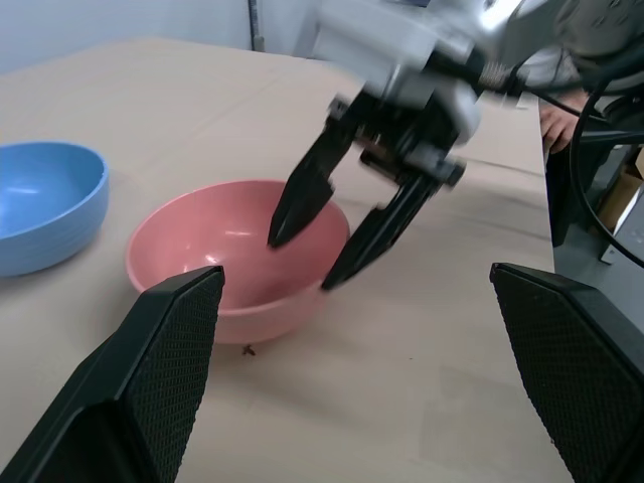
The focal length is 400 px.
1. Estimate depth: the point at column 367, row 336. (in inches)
Somewhere near 9.7 in.
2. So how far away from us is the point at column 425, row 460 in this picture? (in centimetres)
19.5 cm from the camera.
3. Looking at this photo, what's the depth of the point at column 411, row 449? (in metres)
Its depth is about 0.199 m.
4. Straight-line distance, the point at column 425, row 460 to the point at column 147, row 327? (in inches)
Roughly 7.0 in in a straight line.
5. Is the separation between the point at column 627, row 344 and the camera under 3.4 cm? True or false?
false
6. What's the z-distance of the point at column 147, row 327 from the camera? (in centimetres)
Close to 6.7 cm.
